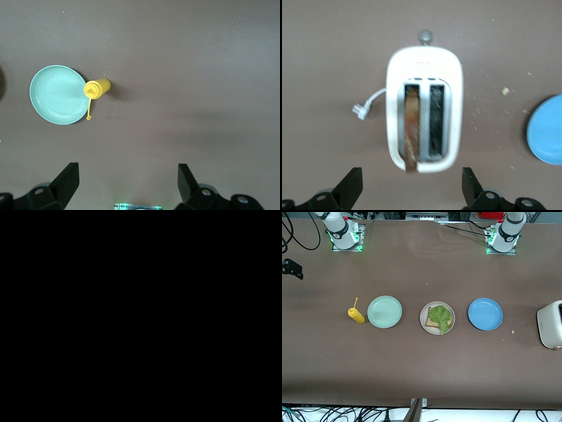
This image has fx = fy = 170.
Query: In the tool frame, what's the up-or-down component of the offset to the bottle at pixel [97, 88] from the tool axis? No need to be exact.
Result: Roughly 7 cm up.
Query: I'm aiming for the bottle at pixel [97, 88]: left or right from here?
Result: Confirmed: left.
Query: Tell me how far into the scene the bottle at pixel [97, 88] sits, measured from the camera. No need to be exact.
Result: I'd estimate 42 cm.
